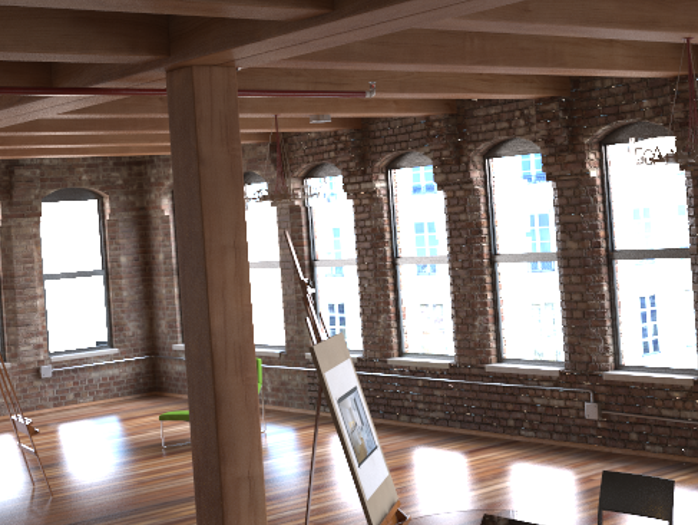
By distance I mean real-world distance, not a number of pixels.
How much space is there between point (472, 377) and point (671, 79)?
3.77 meters

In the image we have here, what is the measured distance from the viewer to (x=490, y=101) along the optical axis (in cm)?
1184

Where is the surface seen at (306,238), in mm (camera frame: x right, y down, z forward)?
(-491, -275, 14567)

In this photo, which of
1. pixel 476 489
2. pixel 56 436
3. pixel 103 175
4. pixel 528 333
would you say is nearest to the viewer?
pixel 476 489

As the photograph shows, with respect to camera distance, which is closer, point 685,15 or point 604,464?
point 685,15

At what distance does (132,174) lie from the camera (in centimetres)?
1707

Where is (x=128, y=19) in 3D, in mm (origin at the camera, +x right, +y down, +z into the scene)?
(-1173, -1293, 6739)

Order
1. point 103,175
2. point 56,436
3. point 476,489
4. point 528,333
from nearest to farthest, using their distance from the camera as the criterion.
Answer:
point 476,489 < point 528,333 < point 56,436 < point 103,175

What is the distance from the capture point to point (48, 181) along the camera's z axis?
16.3 meters

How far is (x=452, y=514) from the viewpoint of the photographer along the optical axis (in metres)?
5.33

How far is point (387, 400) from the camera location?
529 inches

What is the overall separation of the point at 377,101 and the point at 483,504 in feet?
13.0

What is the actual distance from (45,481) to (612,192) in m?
5.72

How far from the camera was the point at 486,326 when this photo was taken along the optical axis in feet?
40.2

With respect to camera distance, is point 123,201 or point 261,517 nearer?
point 261,517

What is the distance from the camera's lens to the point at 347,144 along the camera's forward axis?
13.3 meters

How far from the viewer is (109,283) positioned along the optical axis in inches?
670

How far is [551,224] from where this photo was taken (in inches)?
460

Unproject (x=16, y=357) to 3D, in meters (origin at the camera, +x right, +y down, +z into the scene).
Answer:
(-4.17, 1.19, 16.11)

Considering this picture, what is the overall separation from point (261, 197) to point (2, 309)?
667 cm

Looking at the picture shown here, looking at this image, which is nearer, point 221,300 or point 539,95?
point 221,300

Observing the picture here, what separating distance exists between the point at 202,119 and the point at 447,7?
1.92 metres

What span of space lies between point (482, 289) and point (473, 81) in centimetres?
261
